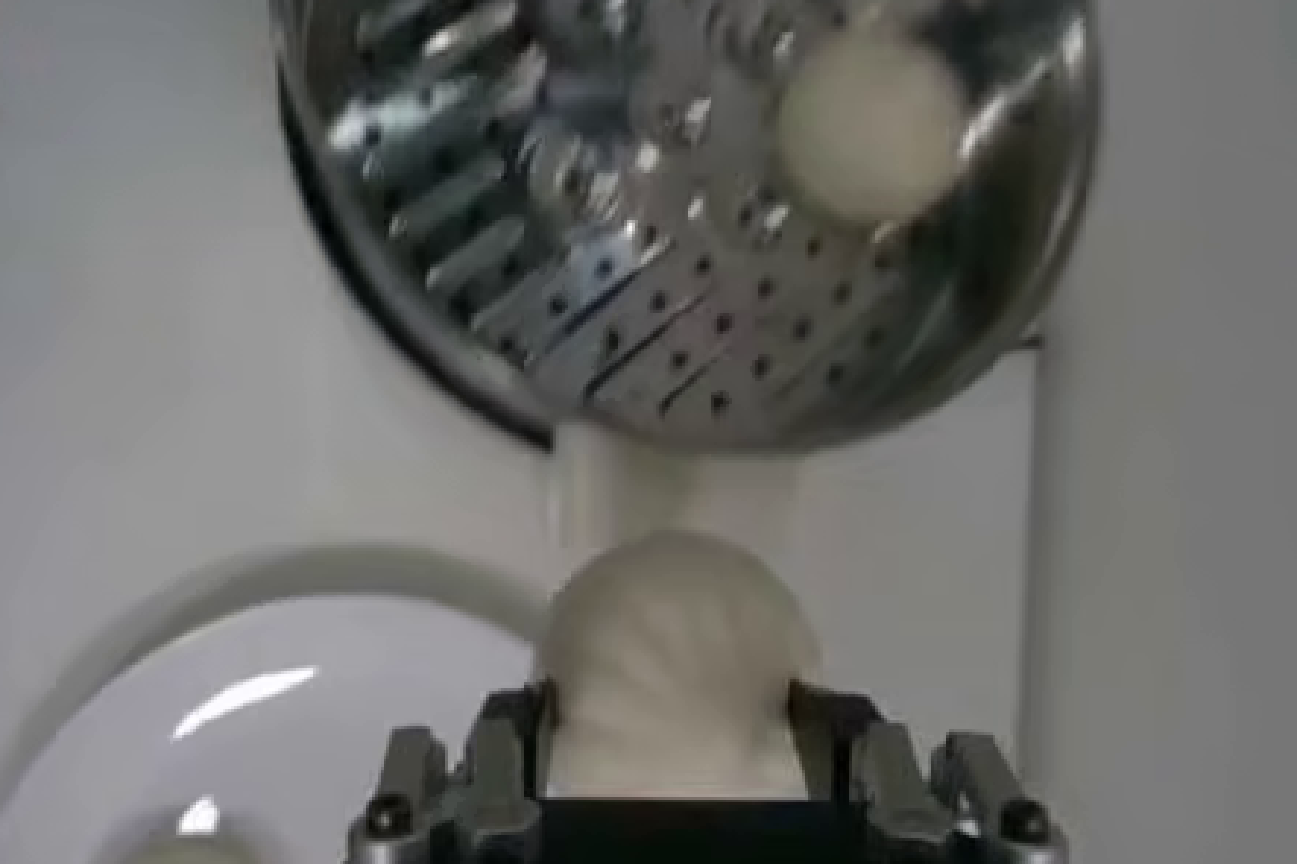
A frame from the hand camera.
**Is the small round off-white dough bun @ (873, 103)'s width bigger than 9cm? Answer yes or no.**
no

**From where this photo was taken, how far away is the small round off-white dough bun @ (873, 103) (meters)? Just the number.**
0.377

